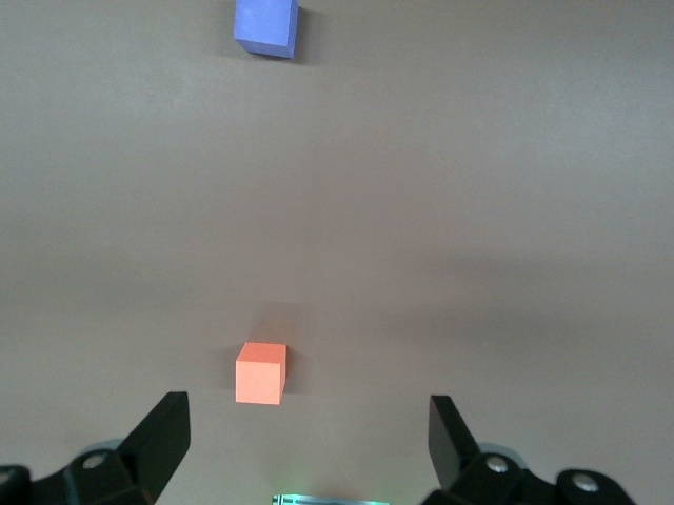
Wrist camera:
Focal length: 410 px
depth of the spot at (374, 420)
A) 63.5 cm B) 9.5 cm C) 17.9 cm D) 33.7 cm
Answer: A)
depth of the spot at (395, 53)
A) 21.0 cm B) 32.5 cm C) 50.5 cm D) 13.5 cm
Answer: C)
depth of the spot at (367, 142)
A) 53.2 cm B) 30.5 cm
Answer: A)
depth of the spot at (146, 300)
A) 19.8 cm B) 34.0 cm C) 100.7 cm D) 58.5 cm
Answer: D)
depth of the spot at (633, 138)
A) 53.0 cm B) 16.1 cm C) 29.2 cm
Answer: A)
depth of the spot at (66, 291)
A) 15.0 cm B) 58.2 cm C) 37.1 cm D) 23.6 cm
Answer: B)
